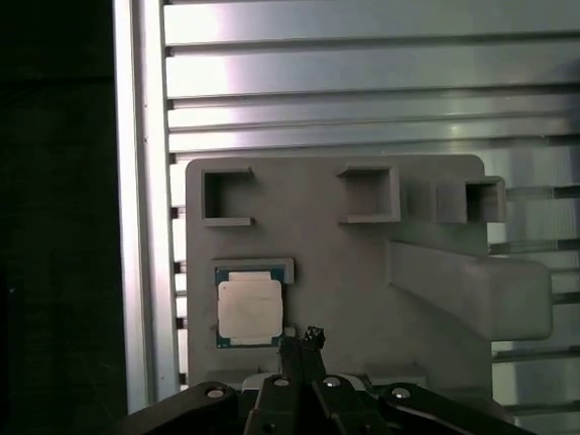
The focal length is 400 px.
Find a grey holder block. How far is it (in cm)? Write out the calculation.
Position in the image: (487, 293)
Opposite edges: (465, 322), (474, 257)
Size in the image = sqrt((474 - 465)^2 + (322 - 257)^2) = 66 px
Real size ≈ 2.7 cm
Depth = focal length * real size / size in the image = 400 * 2.7 / 66 = 16.4 cm
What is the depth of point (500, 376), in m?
0.293
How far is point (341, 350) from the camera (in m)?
0.284
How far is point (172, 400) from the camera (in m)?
0.103
